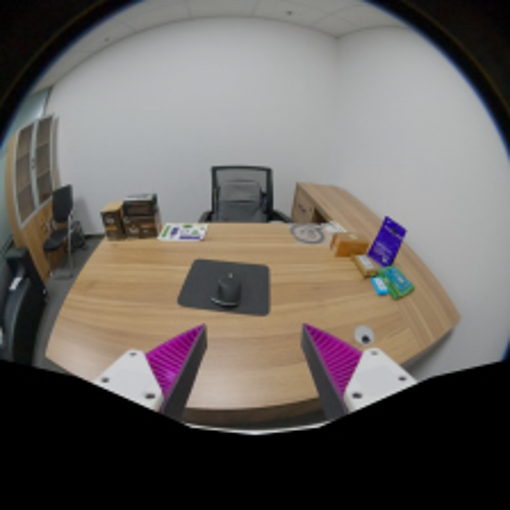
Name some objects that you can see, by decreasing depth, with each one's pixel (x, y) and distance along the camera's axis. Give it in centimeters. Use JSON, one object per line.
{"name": "wooden cabinet", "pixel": [306, 210], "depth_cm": 142.8}
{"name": "black chair", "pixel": [240, 194], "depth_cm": 121.4}
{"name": "brown cardboard box", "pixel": [344, 244], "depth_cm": 72.8}
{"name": "brown cardboard box", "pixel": [135, 226], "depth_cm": 69.4}
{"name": "blue packet", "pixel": [390, 237], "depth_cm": 68.4}
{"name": "brown cardboard box", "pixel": [112, 215], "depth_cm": 63.4}
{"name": "blue packet", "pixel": [376, 281], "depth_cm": 62.5}
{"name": "green packet", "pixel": [397, 283], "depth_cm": 60.2}
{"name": "black mouse pad", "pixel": [199, 285], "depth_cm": 56.8}
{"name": "black computer mouse", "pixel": [228, 288], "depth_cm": 53.4}

